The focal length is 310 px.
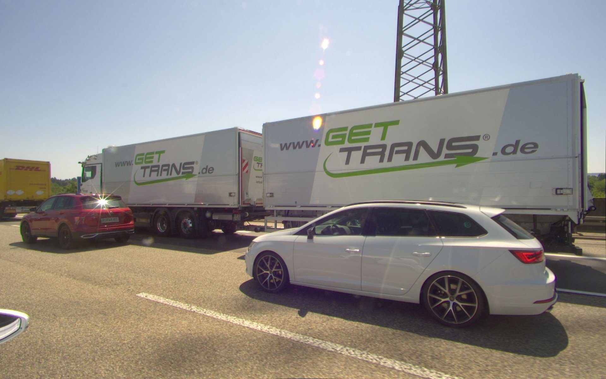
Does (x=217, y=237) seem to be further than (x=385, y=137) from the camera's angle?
Yes

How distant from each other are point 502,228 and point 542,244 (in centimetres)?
48

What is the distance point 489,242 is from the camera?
351cm

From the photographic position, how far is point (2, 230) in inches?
562

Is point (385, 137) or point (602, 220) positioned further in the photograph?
point (602, 220)

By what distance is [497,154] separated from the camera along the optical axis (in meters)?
6.27

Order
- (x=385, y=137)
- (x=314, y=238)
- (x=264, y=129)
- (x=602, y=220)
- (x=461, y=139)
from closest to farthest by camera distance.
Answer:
1. (x=314, y=238)
2. (x=461, y=139)
3. (x=385, y=137)
4. (x=264, y=129)
5. (x=602, y=220)

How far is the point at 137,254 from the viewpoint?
8155 millimetres

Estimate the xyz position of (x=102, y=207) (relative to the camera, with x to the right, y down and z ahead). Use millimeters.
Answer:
(-6070, 357, 9346)

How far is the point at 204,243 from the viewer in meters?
10.3

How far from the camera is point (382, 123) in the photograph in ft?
24.6

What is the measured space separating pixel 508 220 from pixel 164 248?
8634 millimetres

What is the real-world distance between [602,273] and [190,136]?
38.4ft

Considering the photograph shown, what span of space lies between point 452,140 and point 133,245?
9422mm

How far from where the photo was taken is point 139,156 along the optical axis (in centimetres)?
1256

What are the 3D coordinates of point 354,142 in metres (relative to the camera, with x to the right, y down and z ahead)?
(1.30, -1.29, 7.86)

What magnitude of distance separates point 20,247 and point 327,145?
9.81 m

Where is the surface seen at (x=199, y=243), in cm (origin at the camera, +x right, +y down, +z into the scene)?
(-342, 152, 1024)

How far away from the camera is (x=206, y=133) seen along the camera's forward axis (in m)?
10.6

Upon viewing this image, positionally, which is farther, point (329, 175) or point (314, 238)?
point (329, 175)

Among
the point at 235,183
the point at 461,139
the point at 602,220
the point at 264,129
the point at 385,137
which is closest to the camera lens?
the point at 461,139

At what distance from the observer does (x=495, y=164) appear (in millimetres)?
6435

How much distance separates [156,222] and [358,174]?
849 cm
